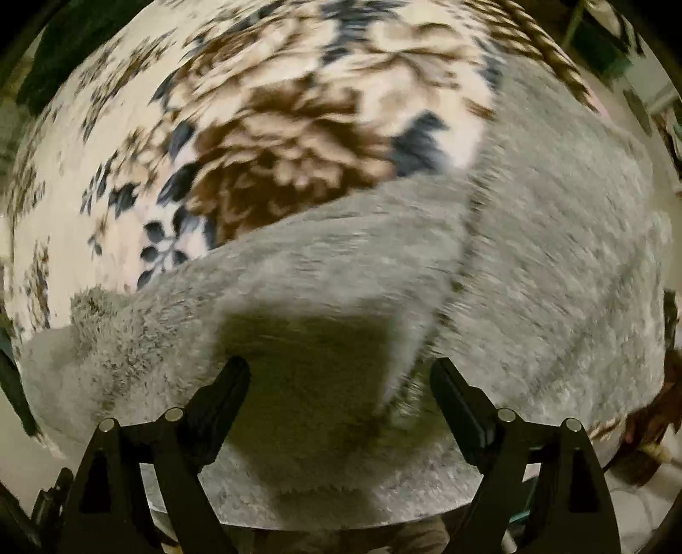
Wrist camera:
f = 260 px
depth of point (270, 351) = 12.9 cm.
direct distance point (498, 264)–point (301, 334) = 11.0 cm.
point (482, 240) distance from lens = 12.2 cm.
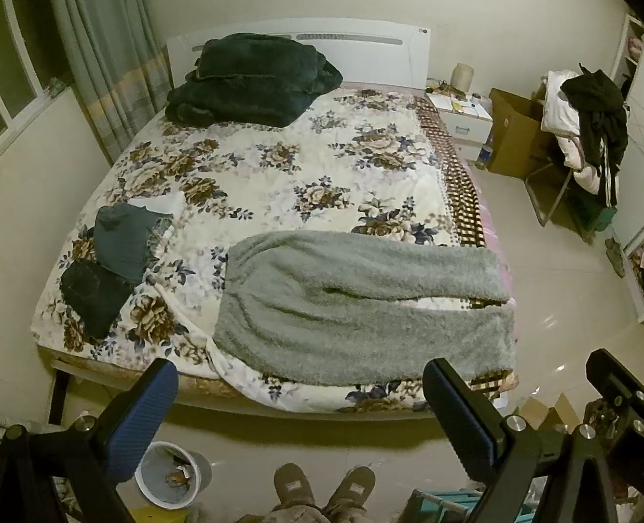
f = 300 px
depth of point (498, 375) = 72.5 cm.
direct distance point (498, 375)–point (102, 372) = 126.3 cm.
point (251, 492) distance from lens = 89.3 cm.
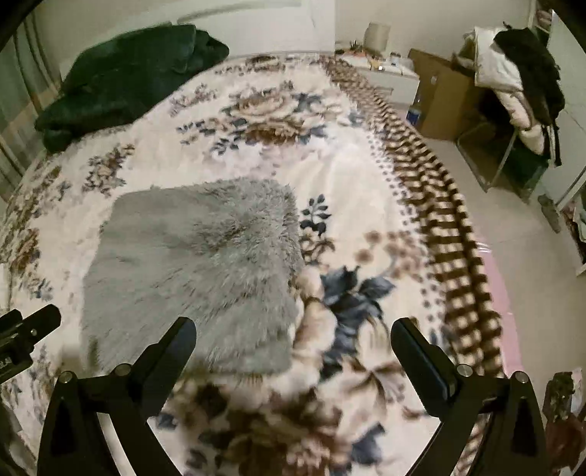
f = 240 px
depth of point (429, 98) = 116.1 cm.
direct distance point (361, 295)–point (356, 106) = 55.7 cm.
point (356, 106) distance from lens = 59.2 cm.
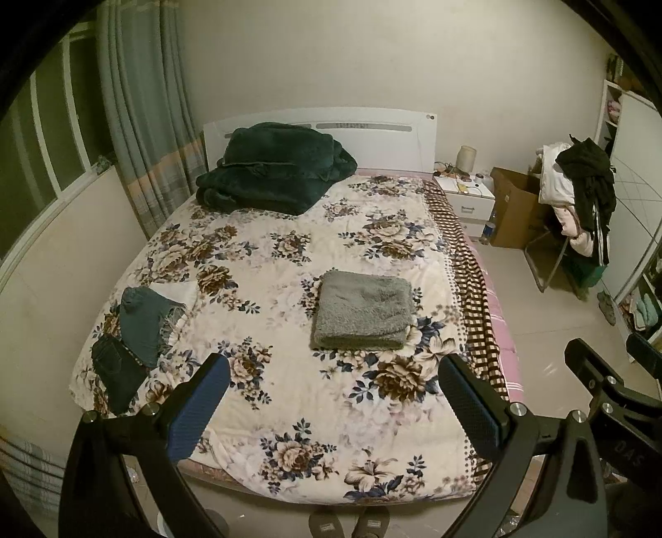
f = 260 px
depth of point (509, 190) = 155.2 cm.
direct distance point (509, 190)–point (542, 250) = 76.1 cm.
point (433, 378) distance from lens = 68.8 cm.
